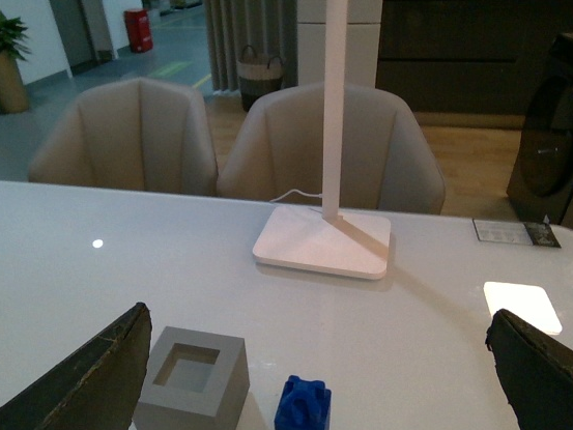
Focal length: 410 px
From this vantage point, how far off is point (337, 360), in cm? Point (337, 360) sits about 49.9 centimetres away.
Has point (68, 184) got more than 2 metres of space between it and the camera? nope
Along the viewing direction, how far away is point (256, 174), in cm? Point (256, 174) sits about 89.1 centimetres away.
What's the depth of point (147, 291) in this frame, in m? I'd estimate 0.621 metres.
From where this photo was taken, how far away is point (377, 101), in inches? The depth is 34.7 inches.
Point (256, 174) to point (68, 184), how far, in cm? Roughly 45.5 centimetres in a straight line.
